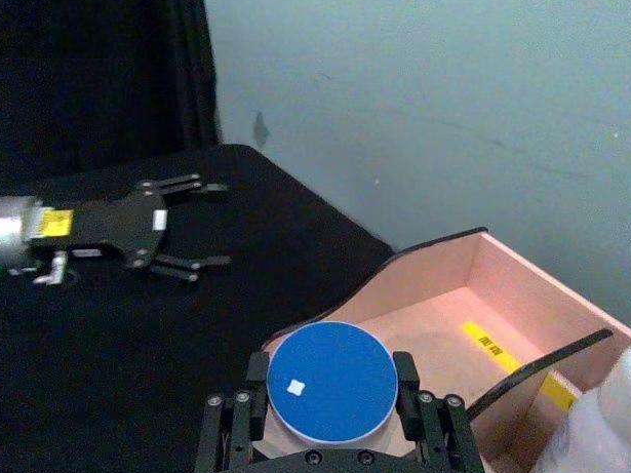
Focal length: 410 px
Query: How much distance separates the camera from the jar at (332, 381)?
Result: ~14.3 centimetres
Query: I'd like the distance from the camera to the spot at (524, 127).
Result: ~33.6 centimetres
Query: How far is the spot at (362, 356) from where the picture was taken?
Result: ~14.8 centimetres
